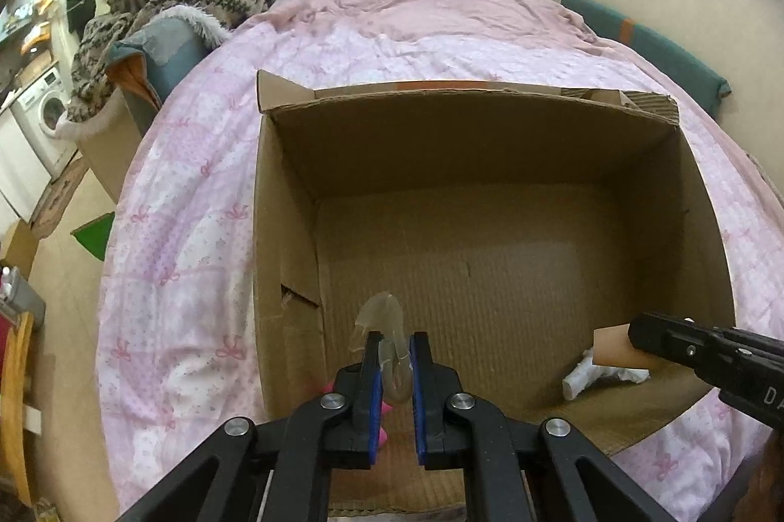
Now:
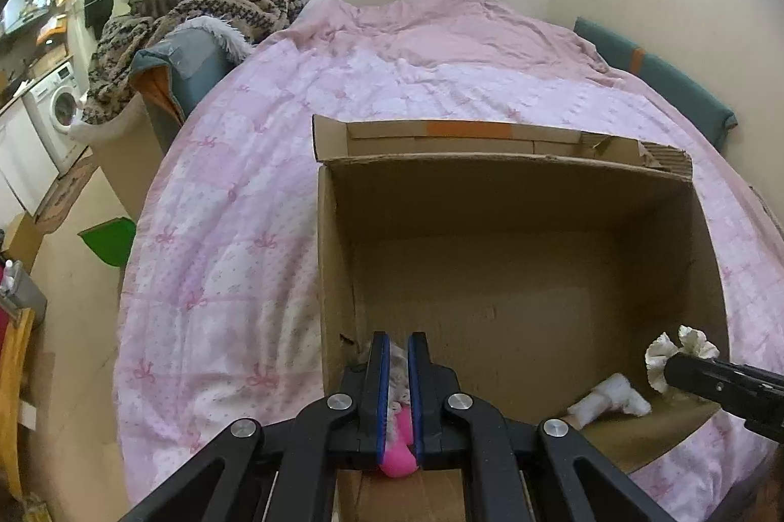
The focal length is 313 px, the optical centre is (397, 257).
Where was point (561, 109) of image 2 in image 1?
[546, 75]
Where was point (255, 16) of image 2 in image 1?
[230, 2]
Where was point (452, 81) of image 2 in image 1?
[433, 52]
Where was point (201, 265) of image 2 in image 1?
[174, 241]
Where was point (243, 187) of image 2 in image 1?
[218, 164]
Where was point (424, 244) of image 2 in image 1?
[390, 200]
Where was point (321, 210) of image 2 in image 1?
[259, 155]
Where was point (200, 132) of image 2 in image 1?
[174, 114]
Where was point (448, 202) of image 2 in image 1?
[406, 148]
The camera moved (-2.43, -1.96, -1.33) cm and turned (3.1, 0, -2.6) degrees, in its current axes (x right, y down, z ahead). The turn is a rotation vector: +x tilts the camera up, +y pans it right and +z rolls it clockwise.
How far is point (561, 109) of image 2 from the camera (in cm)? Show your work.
In image 1: (546, 75)
Lens distortion: too large to triangulate
Depth ≈ 55.1 cm
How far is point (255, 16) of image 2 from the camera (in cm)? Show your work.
In image 1: (230, 2)
Lens distortion: too large to triangulate
Depth ≈ 43.9 cm
